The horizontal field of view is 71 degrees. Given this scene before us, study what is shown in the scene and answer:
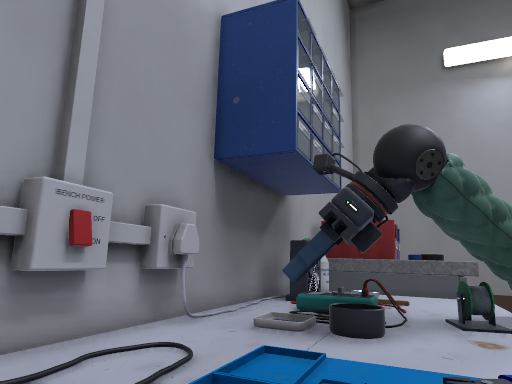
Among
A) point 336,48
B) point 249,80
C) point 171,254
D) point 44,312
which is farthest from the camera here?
point 336,48

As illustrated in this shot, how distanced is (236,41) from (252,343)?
0.553 metres

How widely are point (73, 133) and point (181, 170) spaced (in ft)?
0.702

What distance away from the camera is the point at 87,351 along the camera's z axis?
0.332 metres

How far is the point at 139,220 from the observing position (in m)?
0.486

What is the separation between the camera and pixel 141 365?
0.965 ft

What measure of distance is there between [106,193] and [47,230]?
0.258 feet

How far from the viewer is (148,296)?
494 mm

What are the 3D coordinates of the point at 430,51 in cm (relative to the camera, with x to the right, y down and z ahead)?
(103.6, -83.4, 214.1)

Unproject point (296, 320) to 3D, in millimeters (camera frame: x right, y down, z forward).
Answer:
(58, 184, 517)

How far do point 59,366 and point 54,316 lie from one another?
109 millimetres

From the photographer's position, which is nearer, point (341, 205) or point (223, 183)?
point (341, 205)

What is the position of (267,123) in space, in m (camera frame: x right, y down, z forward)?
(0.020, -0.121, 0.638)

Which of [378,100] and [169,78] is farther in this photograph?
[378,100]

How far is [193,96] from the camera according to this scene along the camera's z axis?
0.622 m

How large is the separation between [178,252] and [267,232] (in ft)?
1.423

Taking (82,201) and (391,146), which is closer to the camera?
(82,201)

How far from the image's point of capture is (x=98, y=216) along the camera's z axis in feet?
1.267

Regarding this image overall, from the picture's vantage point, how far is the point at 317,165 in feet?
1.681

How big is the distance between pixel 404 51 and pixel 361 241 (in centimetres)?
212.6

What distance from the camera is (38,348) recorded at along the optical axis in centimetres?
33.8

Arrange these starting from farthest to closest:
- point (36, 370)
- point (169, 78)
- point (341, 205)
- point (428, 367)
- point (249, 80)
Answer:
1. point (249, 80)
2. point (169, 78)
3. point (341, 205)
4. point (428, 367)
5. point (36, 370)

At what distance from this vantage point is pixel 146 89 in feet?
1.679
